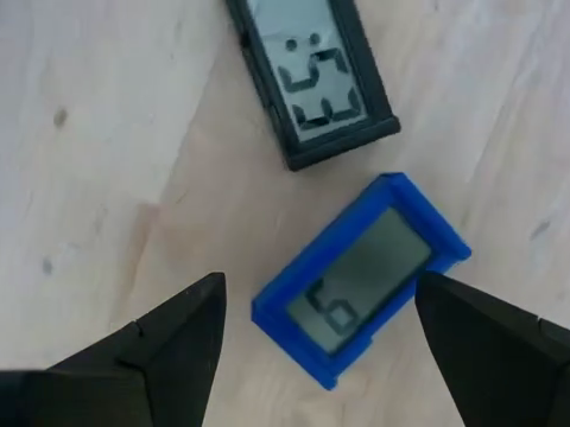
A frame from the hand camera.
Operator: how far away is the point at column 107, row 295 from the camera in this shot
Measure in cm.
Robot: 13.5 centimetres, roughly.
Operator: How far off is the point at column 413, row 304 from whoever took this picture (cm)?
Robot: Maybe 14.5 centimetres.
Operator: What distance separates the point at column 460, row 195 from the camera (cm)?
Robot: 14.2 centimetres from the camera.
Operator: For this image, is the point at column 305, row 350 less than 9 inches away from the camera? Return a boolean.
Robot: True
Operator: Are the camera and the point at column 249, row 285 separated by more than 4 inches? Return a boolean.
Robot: True
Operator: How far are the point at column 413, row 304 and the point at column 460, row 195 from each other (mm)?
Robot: About 44 millimetres, straight-line.
